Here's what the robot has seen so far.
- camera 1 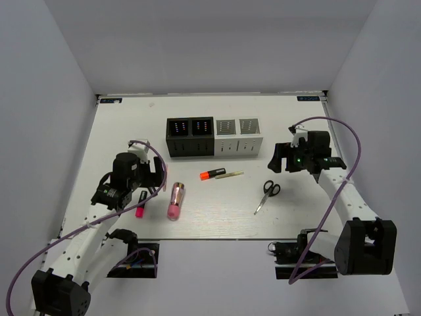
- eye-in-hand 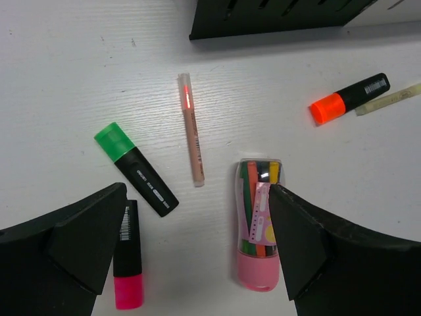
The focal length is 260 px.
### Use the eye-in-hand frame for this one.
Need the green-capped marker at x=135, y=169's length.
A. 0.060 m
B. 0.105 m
B

